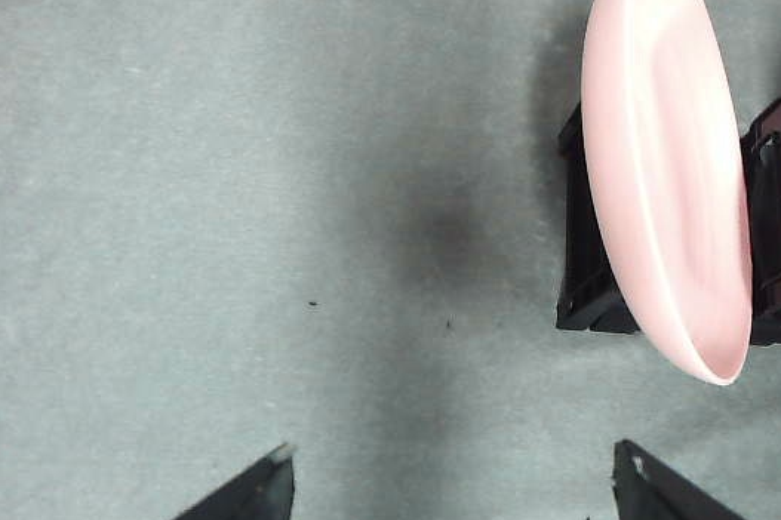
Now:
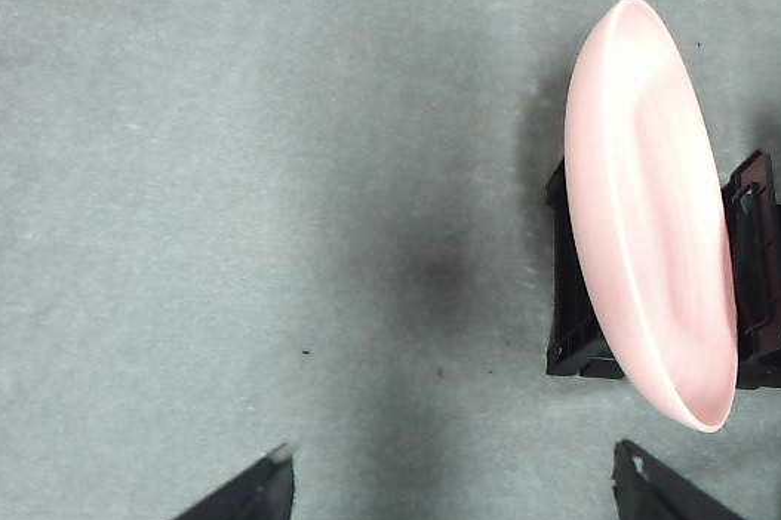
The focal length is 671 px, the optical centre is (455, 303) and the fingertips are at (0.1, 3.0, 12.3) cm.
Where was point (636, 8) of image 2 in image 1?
out of view
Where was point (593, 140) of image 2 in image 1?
[610, 91]
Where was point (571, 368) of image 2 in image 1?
[582, 321]
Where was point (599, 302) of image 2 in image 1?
[614, 256]
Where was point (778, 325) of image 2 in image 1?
out of view
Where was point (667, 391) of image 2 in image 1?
[681, 344]
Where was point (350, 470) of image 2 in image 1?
[358, 421]
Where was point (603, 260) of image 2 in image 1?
[619, 212]
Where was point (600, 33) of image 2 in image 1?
out of view
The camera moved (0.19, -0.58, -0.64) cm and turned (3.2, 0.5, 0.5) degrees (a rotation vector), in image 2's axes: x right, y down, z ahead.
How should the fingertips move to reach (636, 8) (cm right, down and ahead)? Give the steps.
Same point in image 1: out of view, so can't triangulate
Estimated depth ~ 30.5 cm
Right of the camera = (x - centre x) * depth / focal length = (636 - 455) * 30.5 / 671 = 8.2 cm
Down from the camera = (y - centre y) * depth / focal length = (8 - 303) * 30.5 / 671 = -13.4 cm
Offset = (right, down, depth) - fingertips = (8.2, -13.4, 30.5) - (0.1, 3.0, 12.3) = (8.1, -16.4, 18.2) cm
If I closed now, would that point be between the fingertips? no
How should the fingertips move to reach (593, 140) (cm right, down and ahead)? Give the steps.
Same point in image 1: (610, 91)
Lens distortion: small
Corrected for the turn = (610, 91) rotated by (-3.2, -0.5, -0.5) degrees = (600, 131)
Shift in y = 131 - 140 = -9 px, too small to triangulate
Estimated depth ~ 24.7 cm
Right of the camera = (x - centre x) * depth / focal length = (593 - 455) * 24.7 / 671 = 5.1 cm
Down from the camera = (y - centre y) * depth / focal length = (140 - 303) * 24.7 / 671 = -6.0 cm
Offset = (right, down, depth) - fingertips = (5.1, -6.0, 24.7) - (0.1, 3.0, 12.3) = (5.0, -9.0, 12.4) cm
If I closed now, would that point be between the fingertips? no
